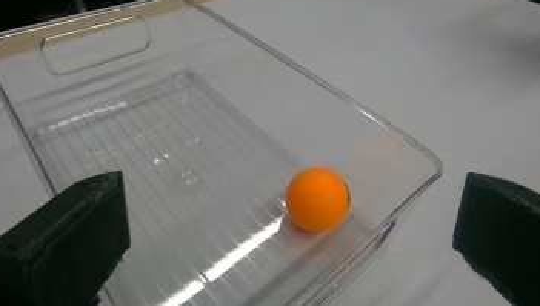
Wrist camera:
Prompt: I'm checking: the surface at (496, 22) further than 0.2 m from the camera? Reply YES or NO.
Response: YES

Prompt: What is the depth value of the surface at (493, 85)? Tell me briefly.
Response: Along the camera's viewing axis, the surface at (493, 85) is 0.375 m out.

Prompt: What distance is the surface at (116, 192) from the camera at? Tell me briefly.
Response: The distance between the lens and the surface at (116, 192) is 0.077 m.

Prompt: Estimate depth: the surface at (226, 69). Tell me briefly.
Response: The range from the camera to the surface at (226, 69) is 0.359 m.

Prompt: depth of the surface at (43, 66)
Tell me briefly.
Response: From where the picture was taken, the surface at (43, 66) is about 0.338 m away.

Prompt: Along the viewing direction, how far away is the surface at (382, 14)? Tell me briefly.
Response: In this image, the depth of the surface at (382, 14) is roughly 0.483 m.

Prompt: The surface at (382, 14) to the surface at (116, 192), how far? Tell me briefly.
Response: Going straight from the surface at (382, 14) to the surface at (116, 192) covers 0.496 m.

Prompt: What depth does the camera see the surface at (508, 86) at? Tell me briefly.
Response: From where the picture was taken, the surface at (508, 86) is about 0.375 m away.

